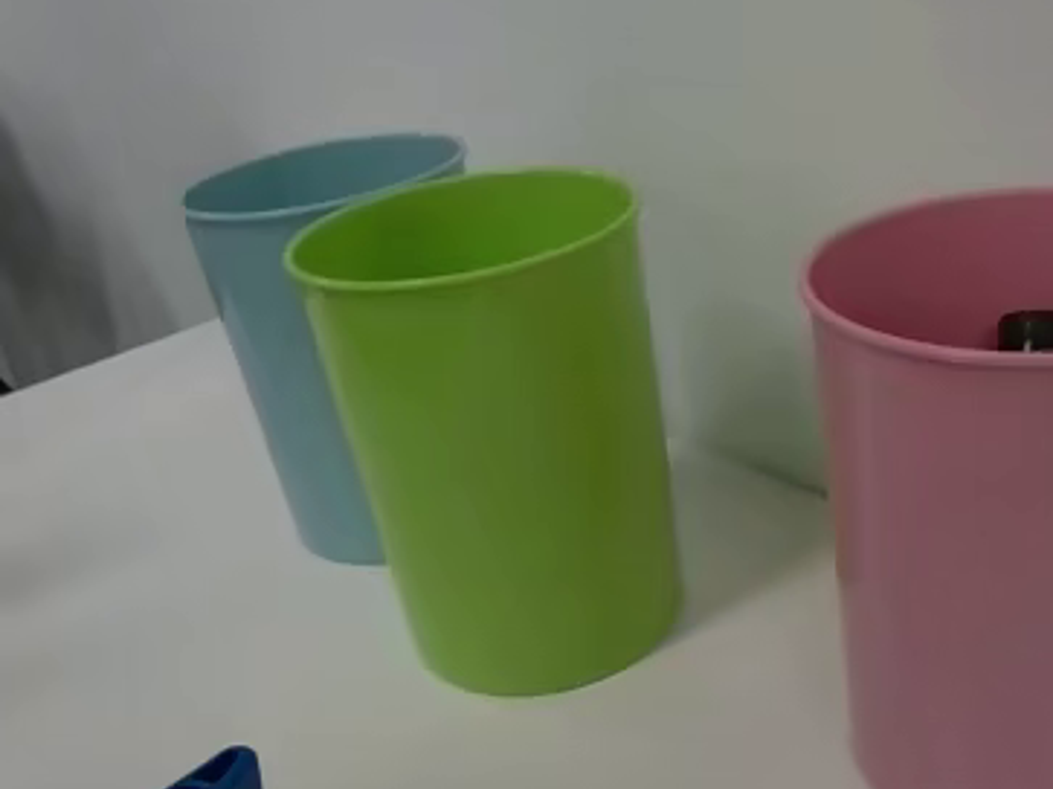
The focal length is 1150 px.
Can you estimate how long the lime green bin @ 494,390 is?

26.6 centimeters

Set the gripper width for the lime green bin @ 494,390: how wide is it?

14.3 centimeters

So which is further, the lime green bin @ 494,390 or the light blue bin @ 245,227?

the light blue bin

